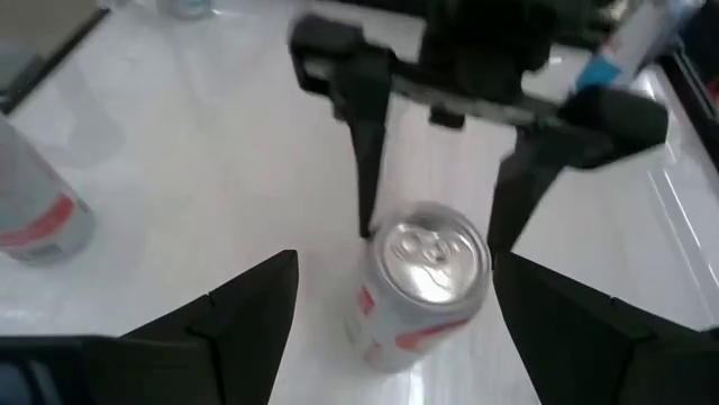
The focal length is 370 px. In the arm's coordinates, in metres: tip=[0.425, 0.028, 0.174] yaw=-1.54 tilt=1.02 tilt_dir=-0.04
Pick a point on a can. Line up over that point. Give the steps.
Can: at (421, 282)
Going straight down, the gripper lands at: (351, 386)
Gap right in the image ≈ 0.018 m
Gap up in the image ≈ 0.014 m
Image right, in the arm's axes = (cos(yaw), sin(yaw)) = (cos(-1.54), sin(-1.54)) = (0.031, -1.000)
Image up, in the arm's axes = (-sin(yaw), cos(yaw)) = (1.000, 0.031)
Move = gap right · image right + gap up · image up = 0.018 · (0.031, -1.000) + 0.014 · (1.000, 0.031) = (0.015, -0.018) m
Target = tip + move = (0.425, 0.028) + (0.015, -0.018) = (0.440, 0.010) m
Length of the move = √(0.015² + (-0.018)²) = 0.023 m
Lined up already (within 0.02 m)? 0.023 ≥ 0.02, so no
